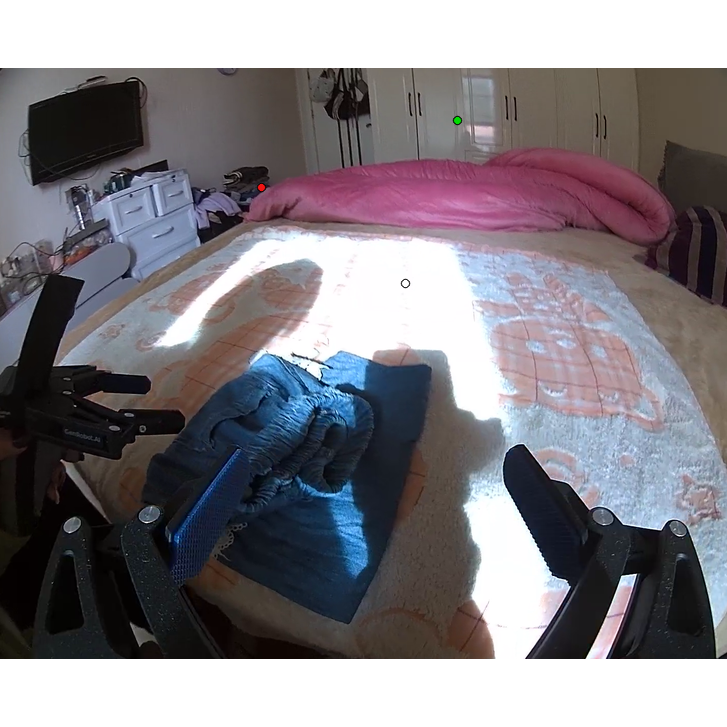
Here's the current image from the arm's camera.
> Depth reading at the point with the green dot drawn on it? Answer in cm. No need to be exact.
192
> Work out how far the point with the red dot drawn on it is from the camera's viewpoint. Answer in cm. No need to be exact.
214
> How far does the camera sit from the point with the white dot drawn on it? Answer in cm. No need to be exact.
51
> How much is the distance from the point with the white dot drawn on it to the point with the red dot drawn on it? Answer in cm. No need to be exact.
226
